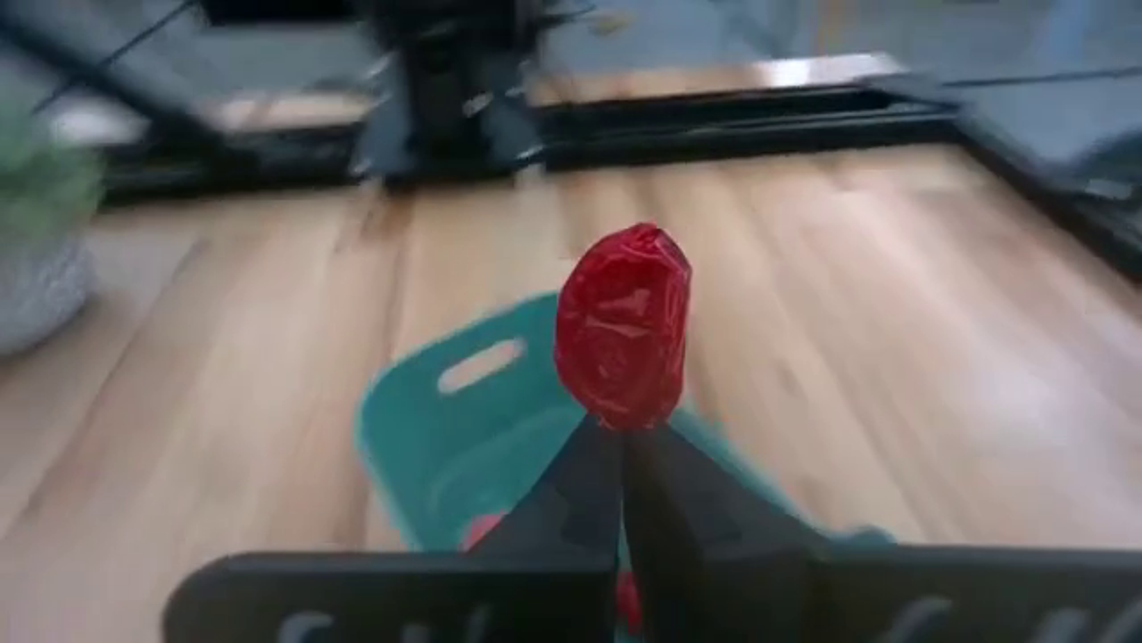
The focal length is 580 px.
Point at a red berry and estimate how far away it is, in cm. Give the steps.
Pixel: (623, 349)
Opposite edges: (557, 319), (685, 330)
Apparent size = sqrt((685 - 557)**2 + (330 - 319)**2) = 128 px
True size ~ 2.1 cm
Distance from the camera = focal length * true size / apparent size = 580 * 2.1 / 128 = 9.5 cm
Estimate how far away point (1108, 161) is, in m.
0.34
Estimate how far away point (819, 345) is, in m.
0.28
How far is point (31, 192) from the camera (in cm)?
25.5
